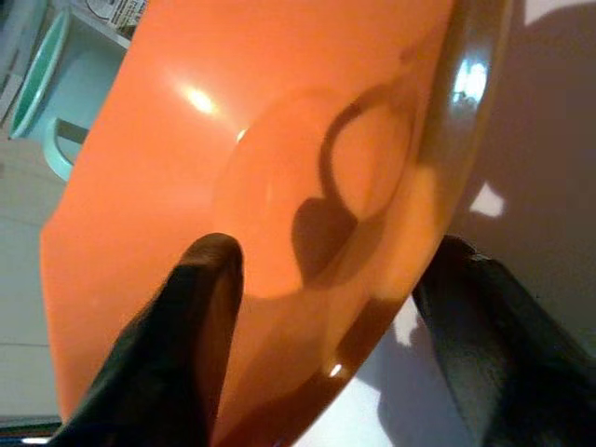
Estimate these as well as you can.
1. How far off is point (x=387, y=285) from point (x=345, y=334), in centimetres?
1.1 centimetres
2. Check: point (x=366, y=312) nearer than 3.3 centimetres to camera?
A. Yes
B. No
B
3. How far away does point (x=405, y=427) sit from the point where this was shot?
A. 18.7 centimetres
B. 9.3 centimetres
B
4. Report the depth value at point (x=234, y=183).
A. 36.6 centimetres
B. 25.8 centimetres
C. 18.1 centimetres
C
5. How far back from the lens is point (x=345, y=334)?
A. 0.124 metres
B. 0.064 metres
B
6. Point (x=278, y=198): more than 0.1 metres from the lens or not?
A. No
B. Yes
B
